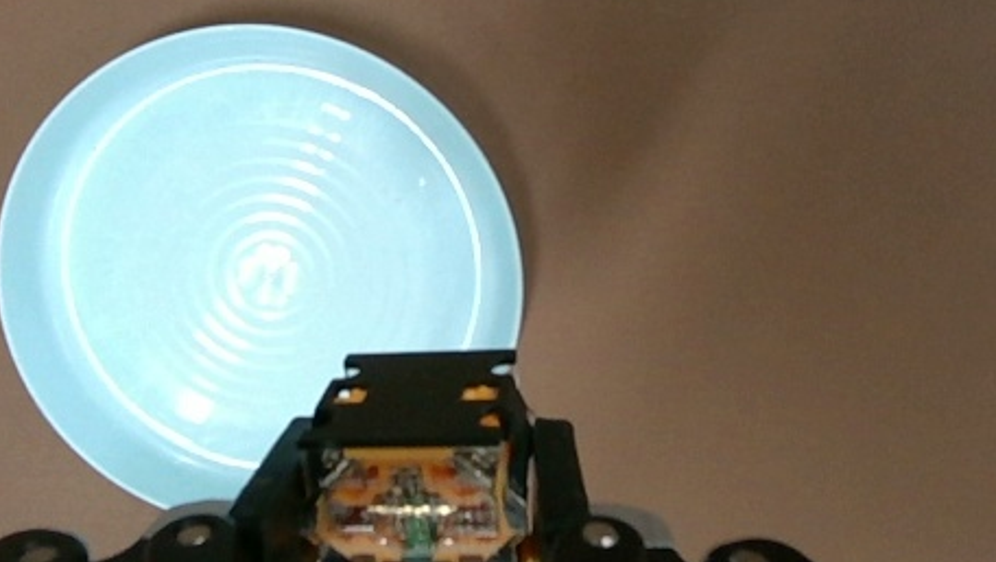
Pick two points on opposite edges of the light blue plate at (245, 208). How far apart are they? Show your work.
Actual span: about 18.0 cm
Edges: (16, 361), (459, 124)
Apparent span = sqrt((459 - 16)^2 + (361 - 124)^2) = 502 px
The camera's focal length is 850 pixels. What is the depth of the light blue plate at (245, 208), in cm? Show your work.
Distance from the camera = focal length * actual span / apparent span = 850 * 18.0 / 502 = 30.5 cm
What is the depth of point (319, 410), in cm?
14.3
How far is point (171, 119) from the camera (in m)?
0.30
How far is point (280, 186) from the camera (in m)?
0.30
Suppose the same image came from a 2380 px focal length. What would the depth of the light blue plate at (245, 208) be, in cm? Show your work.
Distance from the camera = focal length * actual span / apparent span = 2380 * 18.0 / 502 = 85.3 cm
